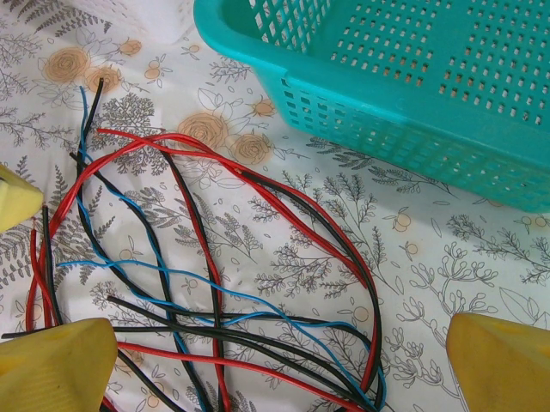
<question>depth check: the point at (x=425, y=337) beyond the point at (x=93, y=351)? (Y/N)</question>
<answer>Y.</answer>
<question>Please report the distance between the lens and the point at (x=444, y=287). Measure in inches.</question>
<answer>Roughly 8.3in from the viewpoint.</answer>
<question>What's the range from the camera to the point at (x=529, y=283), in inches?</question>
<answer>8.2in, roughly.</answer>
<question>depth of the point at (x=503, y=150)
Measure in inches.</question>
<answer>Estimated at 5.0in.</answer>
<question>Not the pixel distance, the real one: how far is the point at (x=529, y=283) from the point at (x=398, y=170), in inches?</question>
<answer>It comes to 4.3in.</answer>
<question>Need to know if the point at (x=139, y=328) is further from the camera than the point at (x=398, y=170). (Y/N)</question>
<answer>N.</answer>
